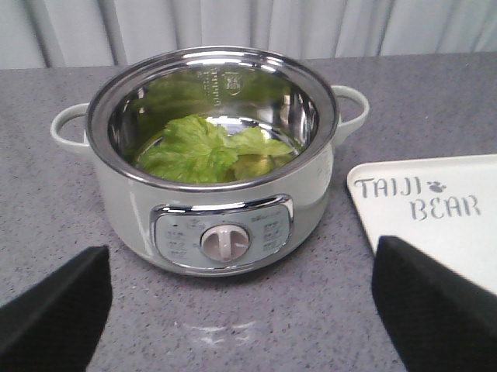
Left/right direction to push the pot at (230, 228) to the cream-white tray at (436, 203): right.
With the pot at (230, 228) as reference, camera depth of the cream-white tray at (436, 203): farther.
